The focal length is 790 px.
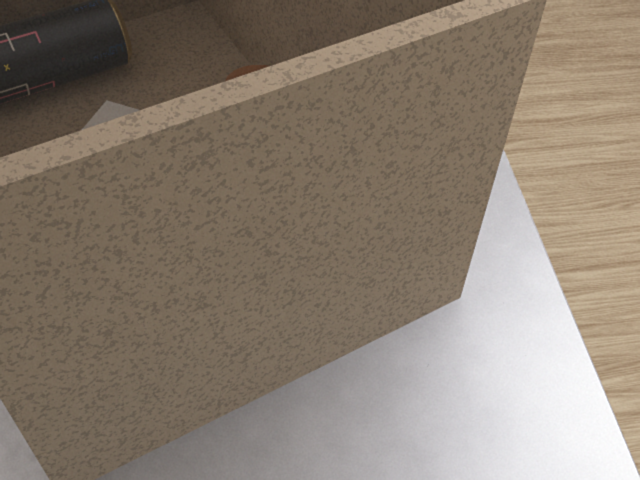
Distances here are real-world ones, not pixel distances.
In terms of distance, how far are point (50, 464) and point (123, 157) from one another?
0.190 meters

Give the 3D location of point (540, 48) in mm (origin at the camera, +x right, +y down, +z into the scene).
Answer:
(470, -408, 1674)

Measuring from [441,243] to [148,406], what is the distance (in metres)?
0.177

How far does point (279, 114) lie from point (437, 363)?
22.7 centimetres

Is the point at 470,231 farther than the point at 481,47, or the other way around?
the point at 470,231

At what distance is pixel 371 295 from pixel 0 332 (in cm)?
20.1

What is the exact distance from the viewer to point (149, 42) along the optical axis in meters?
0.647

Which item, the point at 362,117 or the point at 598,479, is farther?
the point at 598,479

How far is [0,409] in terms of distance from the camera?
440 mm

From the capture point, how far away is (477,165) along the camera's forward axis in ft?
1.292

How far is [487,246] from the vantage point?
52.4 centimetres

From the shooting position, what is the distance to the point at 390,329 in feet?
1.562

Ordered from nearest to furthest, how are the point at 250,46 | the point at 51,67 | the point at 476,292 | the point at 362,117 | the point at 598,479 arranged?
the point at 362,117 → the point at 598,479 → the point at 476,292 → the point at 51,67 → the point at 250,46

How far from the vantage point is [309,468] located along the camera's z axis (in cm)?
42.3

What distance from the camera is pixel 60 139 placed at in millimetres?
264

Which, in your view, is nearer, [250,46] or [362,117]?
[362,117]

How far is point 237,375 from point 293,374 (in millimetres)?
44

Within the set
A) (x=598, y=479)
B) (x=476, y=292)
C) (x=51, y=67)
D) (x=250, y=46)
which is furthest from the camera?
(x=250, y=46)

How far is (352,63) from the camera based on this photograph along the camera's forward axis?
295mm

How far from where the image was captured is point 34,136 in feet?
1.883

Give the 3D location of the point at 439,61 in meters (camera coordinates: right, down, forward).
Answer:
(0.049, -0.073, 0.320)

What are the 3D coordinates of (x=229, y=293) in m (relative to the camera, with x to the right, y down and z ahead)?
(-0.041, 0.024, 0.359)

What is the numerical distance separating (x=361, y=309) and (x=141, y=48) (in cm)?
32.9
